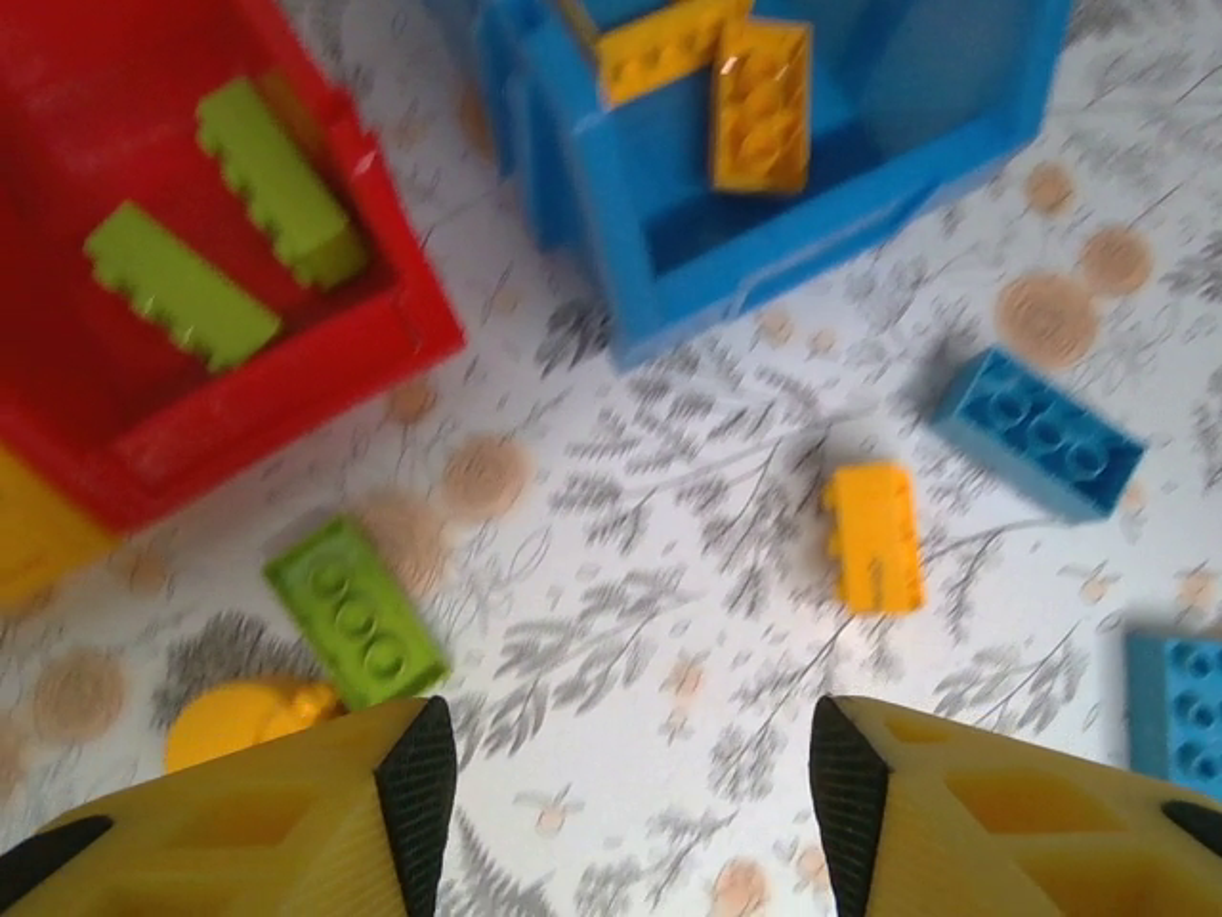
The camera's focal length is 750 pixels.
**If a crop mistakenly cut the orange-yellow brick at (877, 541) out of the photo, which half was removed, left or right?**
right

**Suppose a sheet of paper hides the photo's right half. Would most of the red bin at (115, 440) be hidden?**
no

**Tearing strips off a print of this image starting at its bottom, which of the blue brick at (1035, 432) or the lime green brick at (358, 612) is torn away first?**
the lime green brick

**If the lime green brick at (358, 612) is to end up where the orange-yellow brick at (877, 541) is now, must it go right or left in the camera view?**
right

**Starting at the lime green brick at (358, 612) and applying the offset to the blue brick at (1035, 432) twice, on which side of the blue brick at (1035, 432) do you land, left or right?**
right

